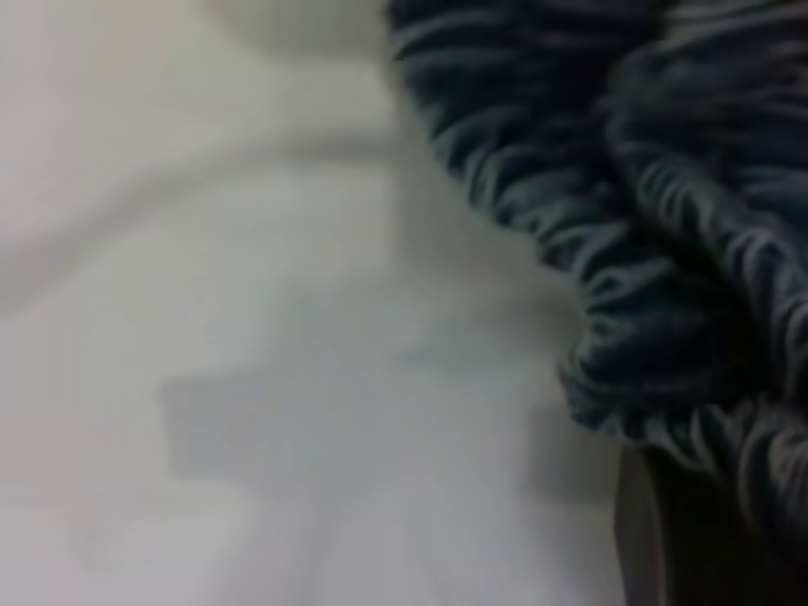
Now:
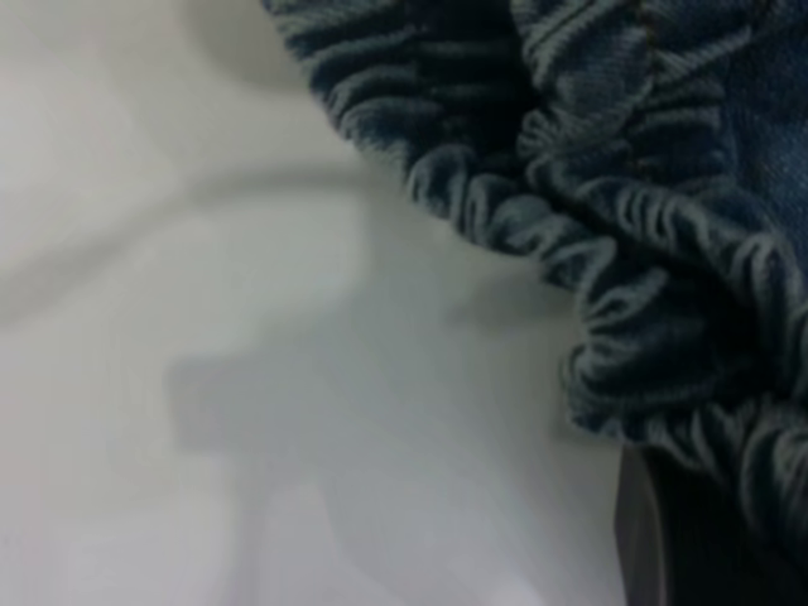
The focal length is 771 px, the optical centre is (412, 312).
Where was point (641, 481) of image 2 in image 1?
on the gripper
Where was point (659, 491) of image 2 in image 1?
on the gripper
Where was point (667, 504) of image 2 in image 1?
on the gripper
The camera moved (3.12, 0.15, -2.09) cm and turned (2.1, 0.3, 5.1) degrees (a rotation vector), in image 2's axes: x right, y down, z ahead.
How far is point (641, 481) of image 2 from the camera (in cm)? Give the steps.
Same point in image 1: it moves with the camera, so can't triangulate
Estimated depth ≈ 11.5 cm
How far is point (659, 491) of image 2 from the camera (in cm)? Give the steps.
Same point in image 1: it moves with the camera, so can't triangulate
Estimated depth ≈ 10.6 cm
